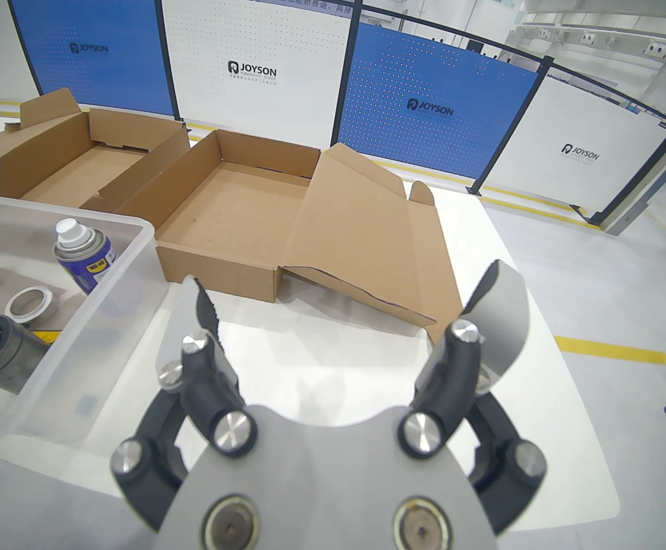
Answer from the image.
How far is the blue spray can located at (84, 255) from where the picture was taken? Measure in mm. 209 millimeters
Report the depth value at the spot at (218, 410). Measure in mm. 65 millimeters
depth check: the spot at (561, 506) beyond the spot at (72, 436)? yes
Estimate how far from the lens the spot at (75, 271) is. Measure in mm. 212 millimeters
